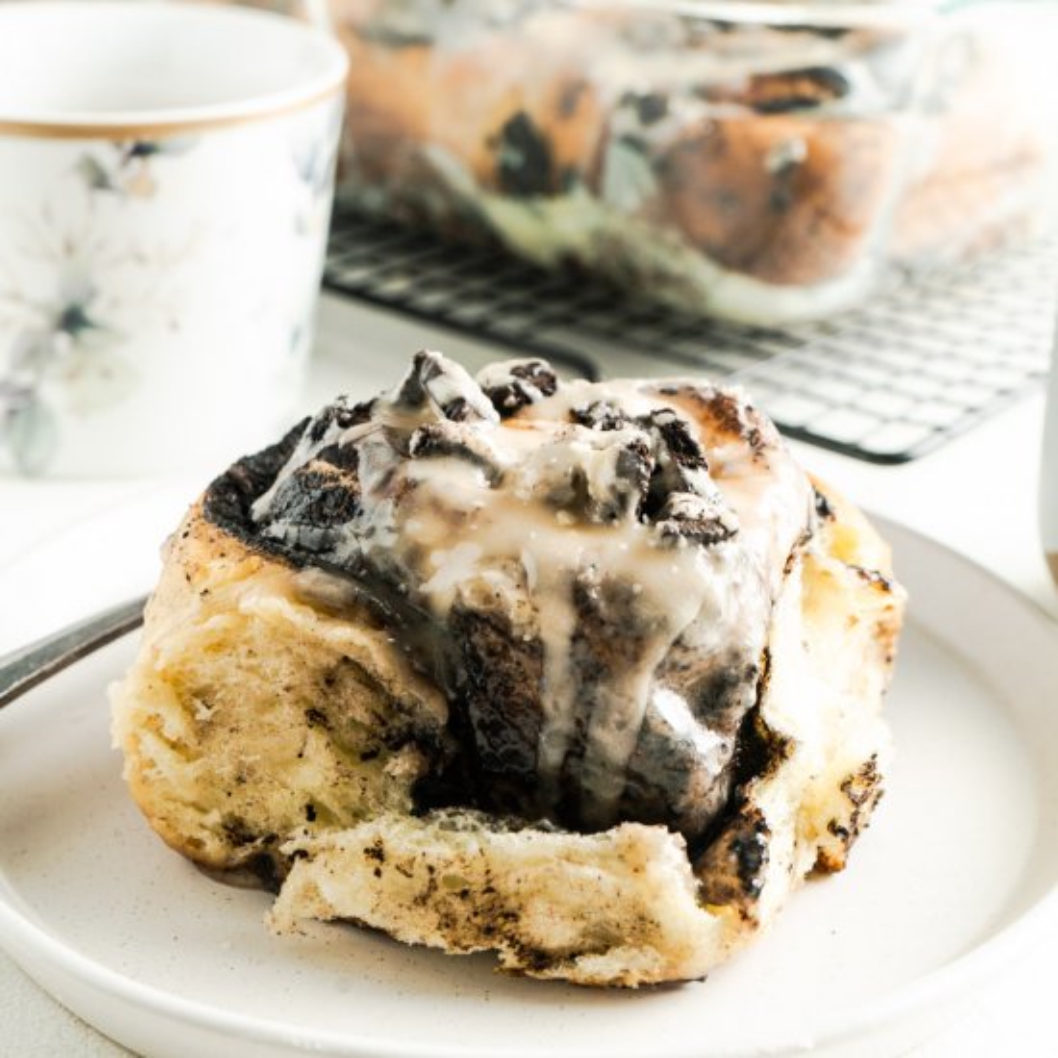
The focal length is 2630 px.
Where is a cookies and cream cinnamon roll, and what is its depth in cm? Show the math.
Pixel: (518, 670)
Edges: (131, 670), (887, 676)
Apparent span = √((887 - 131)² + (676 - 670)²) = 756 px
Actual span ≈ 9.0 cm
Distance from the camera = focal length × actual span / apparent span = 2630 × 9.0 / 756 = 31.3 cm
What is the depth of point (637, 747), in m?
0.31
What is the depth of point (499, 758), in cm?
31.3
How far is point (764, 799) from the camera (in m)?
0.31
